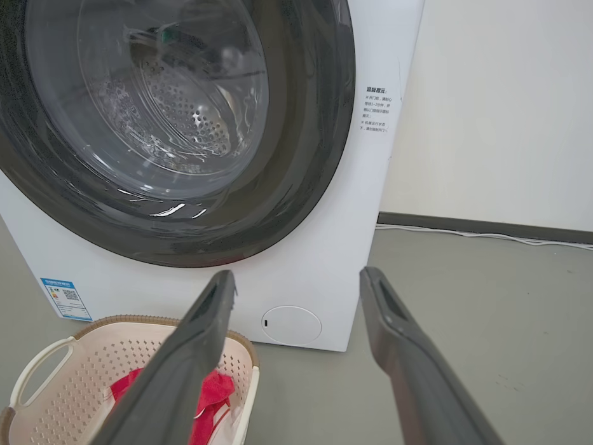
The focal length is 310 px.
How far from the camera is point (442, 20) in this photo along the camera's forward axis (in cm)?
77.0

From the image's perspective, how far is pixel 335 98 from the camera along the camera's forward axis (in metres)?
0.37

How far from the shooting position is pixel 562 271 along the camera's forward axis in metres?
0.88

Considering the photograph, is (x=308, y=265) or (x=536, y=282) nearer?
(x=308, y=265)

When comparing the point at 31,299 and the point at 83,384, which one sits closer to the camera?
the point at 83,384

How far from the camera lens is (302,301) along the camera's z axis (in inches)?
21.74

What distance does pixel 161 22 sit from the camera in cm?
39.1

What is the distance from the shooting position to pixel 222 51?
399mm

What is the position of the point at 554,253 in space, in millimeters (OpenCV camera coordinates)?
(799, 95, 955)

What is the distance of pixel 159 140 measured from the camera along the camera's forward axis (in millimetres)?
461

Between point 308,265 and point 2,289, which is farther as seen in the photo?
point 2,289

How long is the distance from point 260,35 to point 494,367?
702mm

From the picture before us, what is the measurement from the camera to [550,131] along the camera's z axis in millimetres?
860

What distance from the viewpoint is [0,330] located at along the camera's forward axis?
624 millimetres

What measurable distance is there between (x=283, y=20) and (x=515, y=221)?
1.01 metres

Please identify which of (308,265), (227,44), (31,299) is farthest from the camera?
(31,299)

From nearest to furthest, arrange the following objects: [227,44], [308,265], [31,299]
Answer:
[227,44] → [308,265] → [31,299]

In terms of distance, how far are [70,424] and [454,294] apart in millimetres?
830

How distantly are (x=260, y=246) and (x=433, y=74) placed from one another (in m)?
0.68

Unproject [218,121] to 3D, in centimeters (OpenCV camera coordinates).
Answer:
(-10.7, -13.8, 44.3)

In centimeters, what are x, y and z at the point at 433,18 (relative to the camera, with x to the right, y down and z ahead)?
(32.2, -47.8, 76.9)

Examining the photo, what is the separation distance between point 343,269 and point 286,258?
95mm
